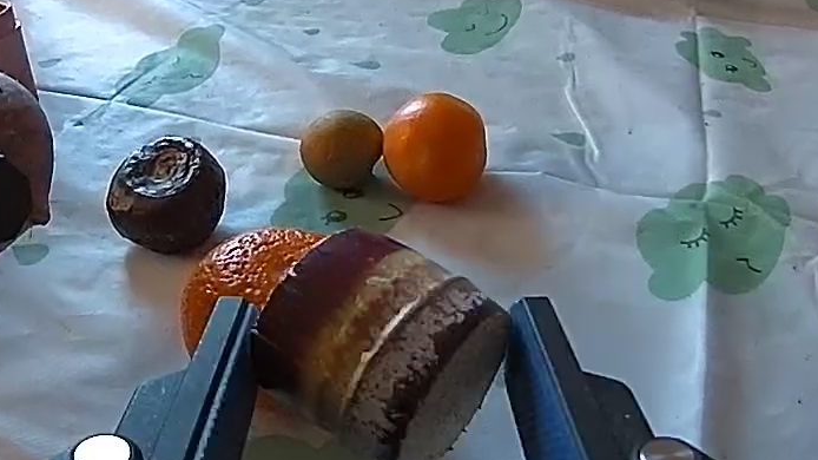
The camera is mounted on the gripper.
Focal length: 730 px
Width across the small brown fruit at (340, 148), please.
2.7 cm
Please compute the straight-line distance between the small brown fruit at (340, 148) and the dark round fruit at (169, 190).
5.7 cm
